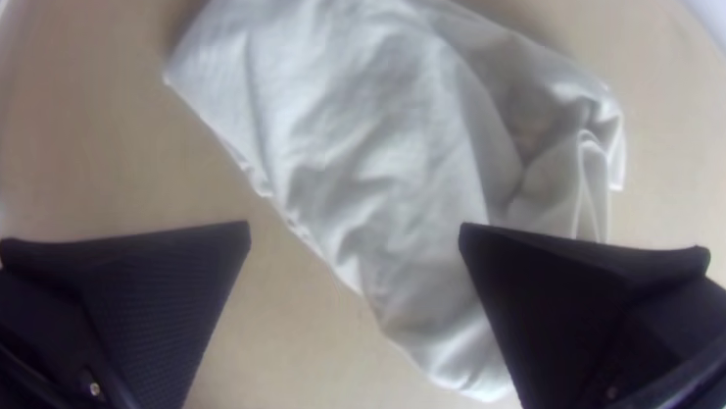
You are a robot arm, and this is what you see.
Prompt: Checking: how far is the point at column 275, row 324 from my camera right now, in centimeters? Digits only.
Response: 22.0

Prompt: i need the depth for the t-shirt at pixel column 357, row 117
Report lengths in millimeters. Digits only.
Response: 152

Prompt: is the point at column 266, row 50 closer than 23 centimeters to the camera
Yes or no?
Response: yes

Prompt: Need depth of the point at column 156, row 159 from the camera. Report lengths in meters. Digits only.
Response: 0.220

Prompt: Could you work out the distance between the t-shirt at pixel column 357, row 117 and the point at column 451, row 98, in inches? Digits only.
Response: 1.7

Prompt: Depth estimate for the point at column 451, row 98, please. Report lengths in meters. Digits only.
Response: 0.143

